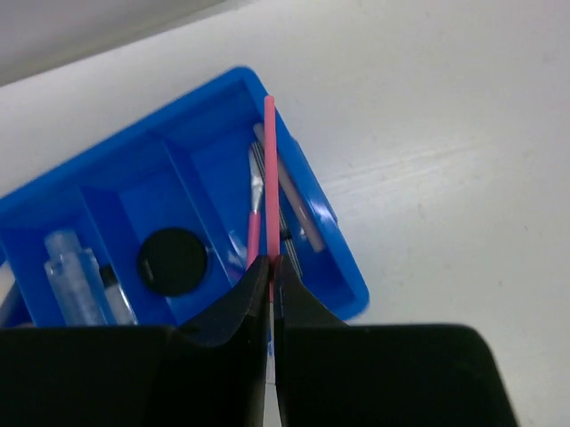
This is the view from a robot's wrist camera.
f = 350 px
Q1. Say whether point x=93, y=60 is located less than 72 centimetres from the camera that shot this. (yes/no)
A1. Yes.

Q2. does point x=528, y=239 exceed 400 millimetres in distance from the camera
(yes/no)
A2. No.

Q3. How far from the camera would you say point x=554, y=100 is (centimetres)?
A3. I'd say 31.3 centimetres.

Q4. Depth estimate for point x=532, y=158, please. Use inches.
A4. 12.3 inches or so.

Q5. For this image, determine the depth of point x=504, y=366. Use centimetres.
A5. 30.3 centimetres, roughly.

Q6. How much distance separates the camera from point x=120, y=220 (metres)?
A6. Looks like 0.324 metres.

